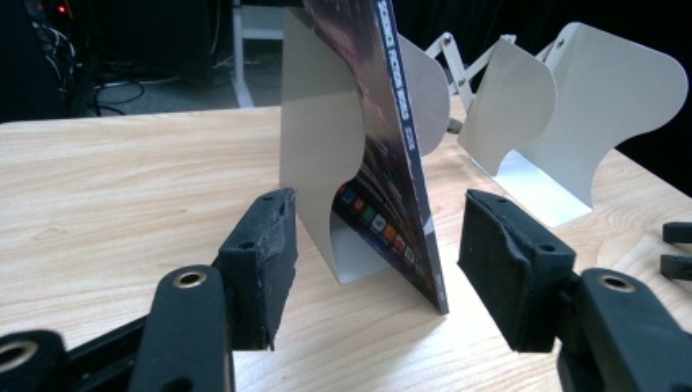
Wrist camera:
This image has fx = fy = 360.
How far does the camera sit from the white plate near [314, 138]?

26.3 cm

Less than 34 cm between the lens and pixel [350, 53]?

yes

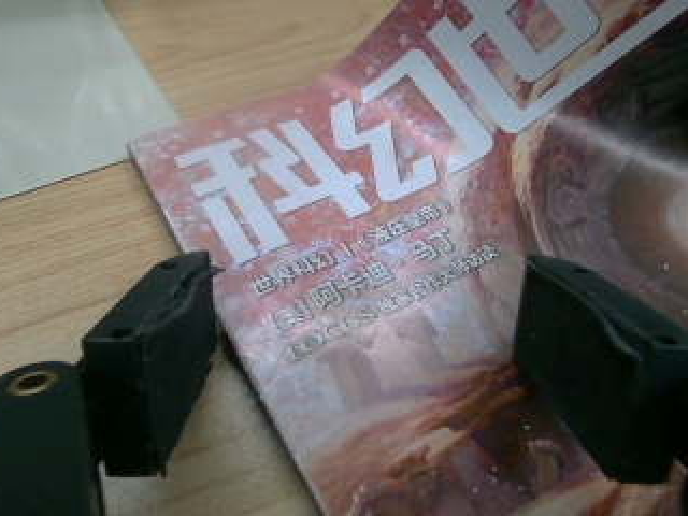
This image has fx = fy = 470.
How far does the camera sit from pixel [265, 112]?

14.4 cm

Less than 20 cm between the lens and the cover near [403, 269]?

yes

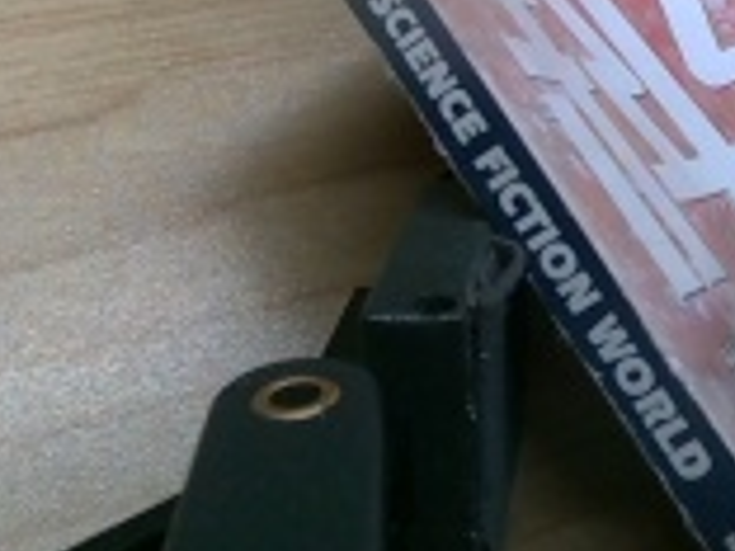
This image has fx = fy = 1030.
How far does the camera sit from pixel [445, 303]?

7.2 cm

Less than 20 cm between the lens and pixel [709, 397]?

yes

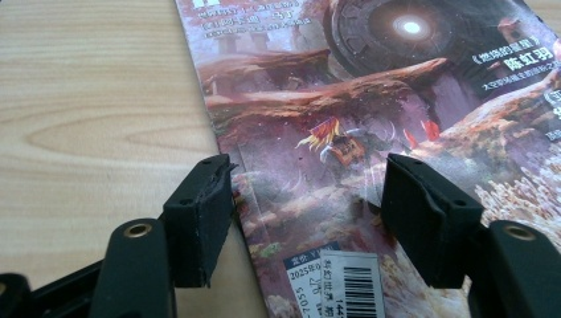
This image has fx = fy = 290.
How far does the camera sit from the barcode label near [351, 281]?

8.9 cm

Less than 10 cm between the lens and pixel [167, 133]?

no

